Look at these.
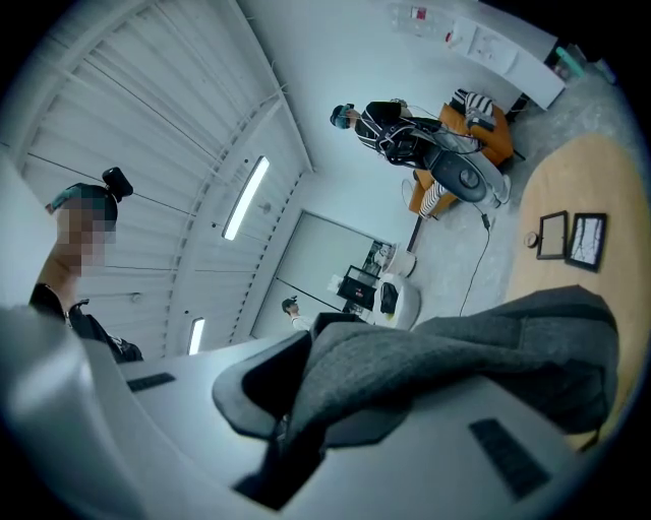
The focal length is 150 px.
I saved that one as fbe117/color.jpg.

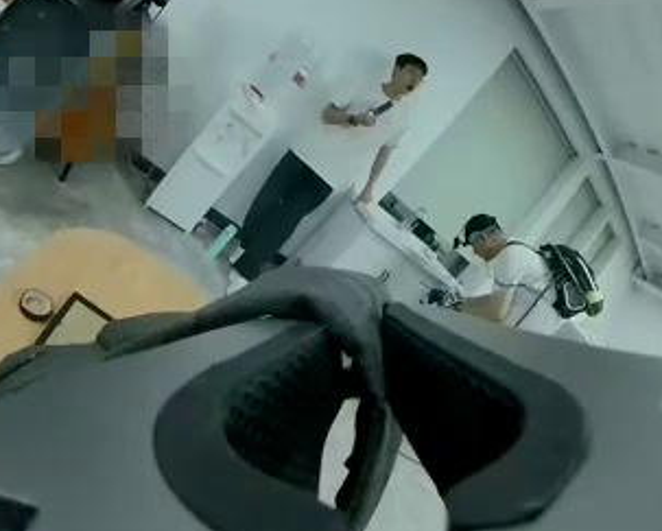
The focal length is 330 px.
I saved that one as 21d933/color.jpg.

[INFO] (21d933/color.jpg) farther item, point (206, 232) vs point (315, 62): Point (206, 232).
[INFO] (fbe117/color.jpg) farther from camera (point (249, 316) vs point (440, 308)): Point (249, 316).
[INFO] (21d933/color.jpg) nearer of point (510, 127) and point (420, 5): Point (420, 5).
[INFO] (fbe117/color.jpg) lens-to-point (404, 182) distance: 2.28 metres.
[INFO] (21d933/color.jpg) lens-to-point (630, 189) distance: 2.64 metres.
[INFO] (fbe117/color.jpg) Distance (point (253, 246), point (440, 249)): 2.95 metres.
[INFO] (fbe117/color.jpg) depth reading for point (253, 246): 2.72 metres.
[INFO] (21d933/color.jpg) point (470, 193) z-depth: 2.47 metres.
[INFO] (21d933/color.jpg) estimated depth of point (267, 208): 1.87 metres.
